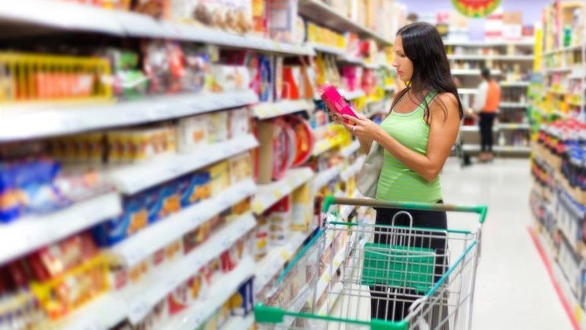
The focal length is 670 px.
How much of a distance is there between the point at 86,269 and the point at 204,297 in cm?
76

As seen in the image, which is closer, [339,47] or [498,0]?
[339,47]

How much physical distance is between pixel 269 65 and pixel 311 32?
2.96 feet

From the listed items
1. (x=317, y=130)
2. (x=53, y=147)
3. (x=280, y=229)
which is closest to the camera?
(x=53, y=147)

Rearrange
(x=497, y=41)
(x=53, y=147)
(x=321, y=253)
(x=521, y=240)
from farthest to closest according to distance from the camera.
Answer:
(x=497, y=41) > (x=521, y=240) > (x=321, y=253) > (x=53, y=147)

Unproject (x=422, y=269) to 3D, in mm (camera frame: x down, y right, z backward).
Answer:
(375, 468, -2426)

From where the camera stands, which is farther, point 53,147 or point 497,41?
point 497,41

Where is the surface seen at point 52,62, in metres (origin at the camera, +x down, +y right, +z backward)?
(-0.23, -0.53, -1.49)

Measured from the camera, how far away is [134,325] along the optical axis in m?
1.88

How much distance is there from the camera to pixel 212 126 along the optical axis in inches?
91.7

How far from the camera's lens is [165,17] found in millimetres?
1938

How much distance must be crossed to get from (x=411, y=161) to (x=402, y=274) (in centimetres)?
43

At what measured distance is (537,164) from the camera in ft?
21.1

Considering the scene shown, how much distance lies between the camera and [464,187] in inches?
361

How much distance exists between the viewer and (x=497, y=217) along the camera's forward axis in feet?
23.8

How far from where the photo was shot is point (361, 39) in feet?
22.8

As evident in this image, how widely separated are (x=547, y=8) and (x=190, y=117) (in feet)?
29.9

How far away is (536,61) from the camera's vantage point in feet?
41.6

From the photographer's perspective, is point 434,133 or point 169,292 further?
point 434,133

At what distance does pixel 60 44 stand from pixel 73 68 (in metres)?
0.23

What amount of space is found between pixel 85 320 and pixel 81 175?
0.33 metres

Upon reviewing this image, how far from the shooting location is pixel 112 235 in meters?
1.67

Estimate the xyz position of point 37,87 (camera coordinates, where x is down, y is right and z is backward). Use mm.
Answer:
(-167, -547, -1438)
